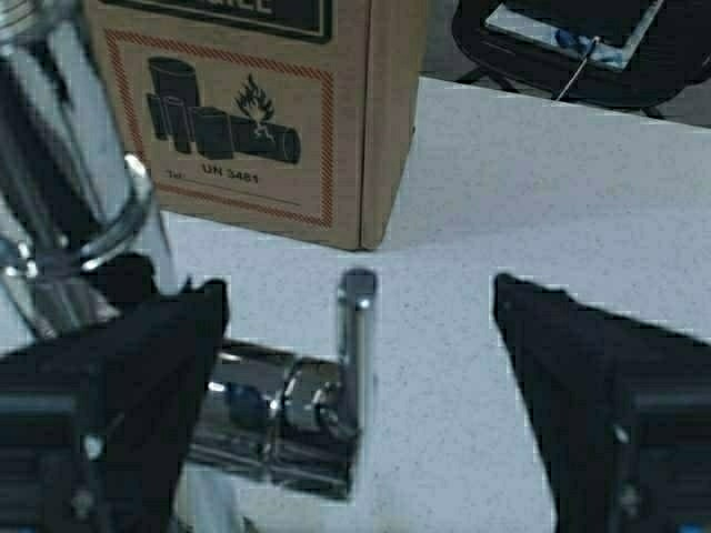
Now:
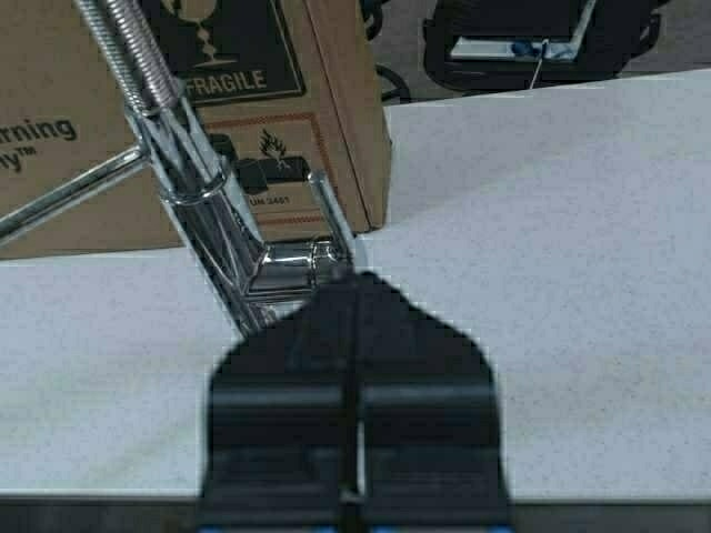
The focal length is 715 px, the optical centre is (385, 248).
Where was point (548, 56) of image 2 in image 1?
[594, 57]
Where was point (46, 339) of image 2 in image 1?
out of view
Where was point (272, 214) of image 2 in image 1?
[228, 192]
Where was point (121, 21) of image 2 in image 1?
out of view
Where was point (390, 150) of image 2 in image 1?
[410, 141]
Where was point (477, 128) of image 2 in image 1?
[528, 143]
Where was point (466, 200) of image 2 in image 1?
[496, 244]
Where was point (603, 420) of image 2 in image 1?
out of view
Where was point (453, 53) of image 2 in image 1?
[489, 22]
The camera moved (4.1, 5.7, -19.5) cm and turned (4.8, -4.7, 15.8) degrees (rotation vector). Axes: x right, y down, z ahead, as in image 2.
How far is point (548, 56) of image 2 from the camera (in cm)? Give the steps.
In image 1: (594, 57)
Lens distortion: small
Corrected for the turn = (594, 57) rotated by (-4.8, 4.7, -15.8) degrees = (601, 58)
Parallax in x = 601 − 548 = 53 px
Pixels from centre = 601 − 385 = 216 px
Depth = (focal length × move right − pixels from centre × move ahead) / parallax = (715 × 4.1 − 216 × (-19.5)) / 53 = (2931.5 − (-4212)) / 53 = 7143.5 / 53 = 134.8 cm
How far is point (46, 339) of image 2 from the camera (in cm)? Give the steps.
In image 1: out of view, so can't triangulate
Depth by eye ≈ 64.9 cm
